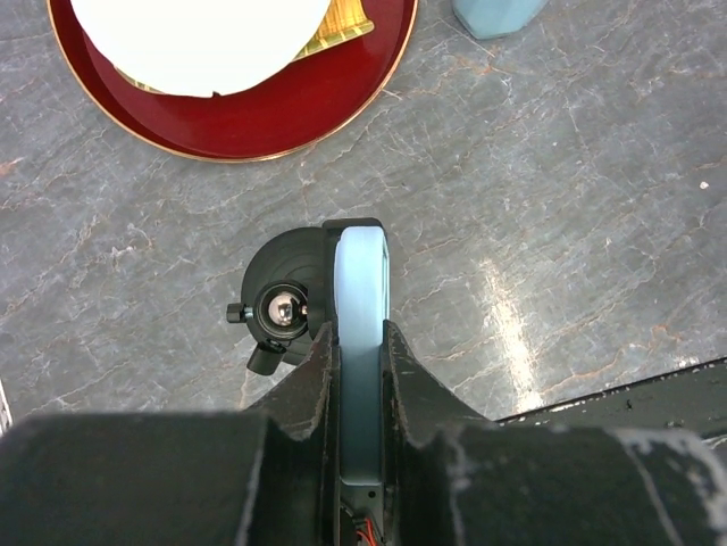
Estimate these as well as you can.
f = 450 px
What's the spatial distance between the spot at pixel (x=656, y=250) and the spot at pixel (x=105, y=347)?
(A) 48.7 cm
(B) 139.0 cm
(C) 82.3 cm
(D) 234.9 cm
(A) 48.7 cm
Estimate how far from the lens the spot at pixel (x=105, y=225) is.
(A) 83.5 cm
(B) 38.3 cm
(B) 38.3 cm
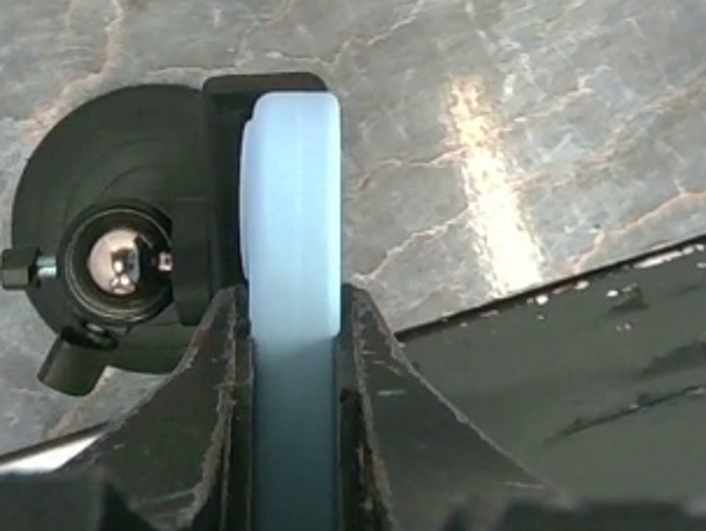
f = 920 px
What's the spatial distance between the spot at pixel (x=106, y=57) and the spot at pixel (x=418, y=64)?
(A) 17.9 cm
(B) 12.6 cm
(B) 12.6 cm
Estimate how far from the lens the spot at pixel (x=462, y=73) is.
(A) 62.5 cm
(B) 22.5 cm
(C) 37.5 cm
(C) 37.5 cm
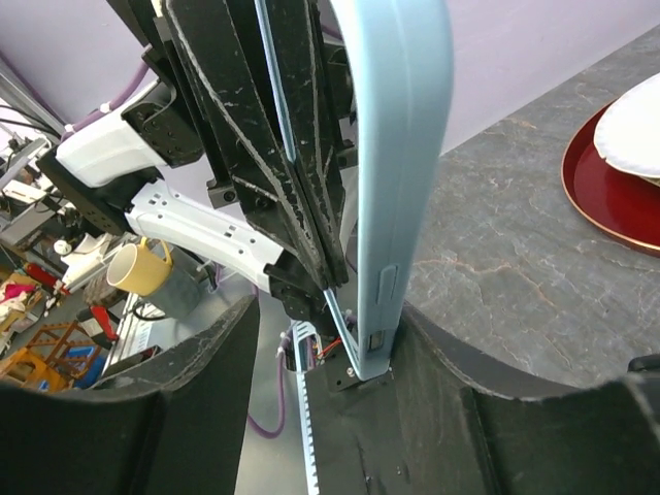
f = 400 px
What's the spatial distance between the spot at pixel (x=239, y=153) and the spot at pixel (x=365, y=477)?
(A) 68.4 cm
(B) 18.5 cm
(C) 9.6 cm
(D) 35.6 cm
(D) 35.6 cm
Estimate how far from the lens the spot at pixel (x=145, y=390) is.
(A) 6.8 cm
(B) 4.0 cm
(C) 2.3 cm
(A) 6.8 cm
